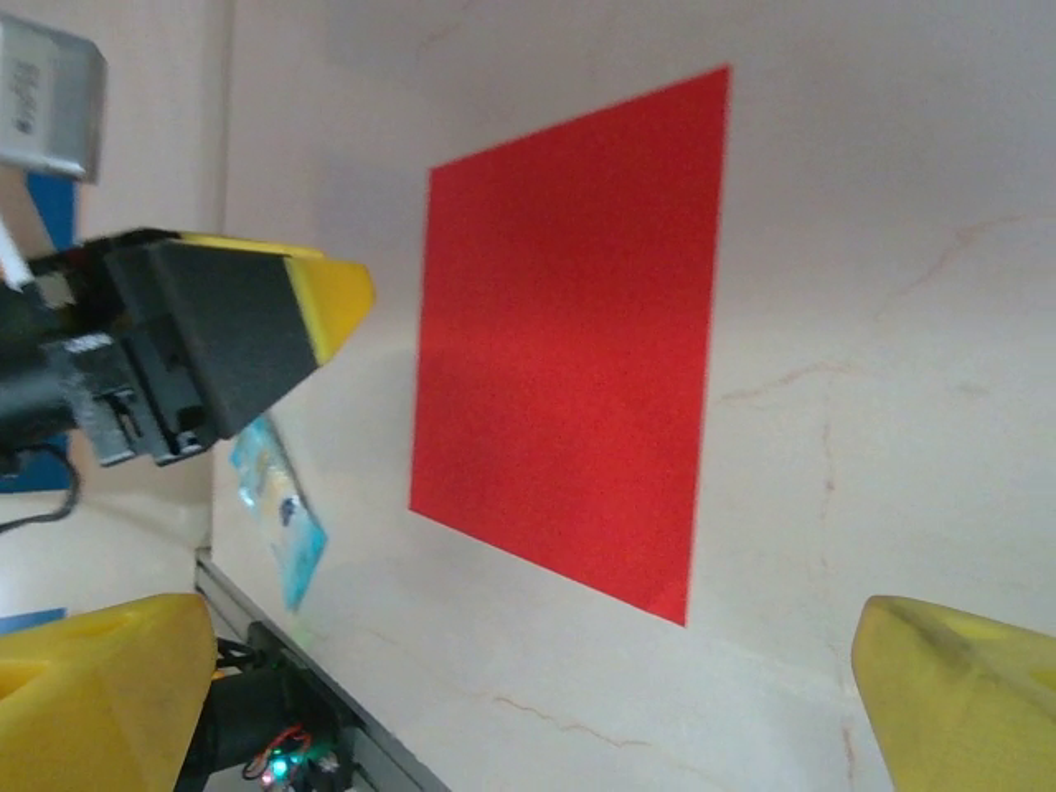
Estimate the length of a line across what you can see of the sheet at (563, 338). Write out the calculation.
Actual size ≈ 19.5 cm
Endpoints: (546, 568), (580, 117)
Apparent size = √((580 - 546)² + (568 - 117)²) = 452 px
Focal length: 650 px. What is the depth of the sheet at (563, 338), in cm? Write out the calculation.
Distance = focal length · actual size / apparent size = 650 · 19.5 / 452 = 28.0 cm
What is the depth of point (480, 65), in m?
0.330
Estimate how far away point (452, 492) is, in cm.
34.5
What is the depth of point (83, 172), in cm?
20.1
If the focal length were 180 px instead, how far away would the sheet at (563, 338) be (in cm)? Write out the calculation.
Distance = focal length · actual size / apparent size = 180 · 19.5 / 452 = 7.8 cm
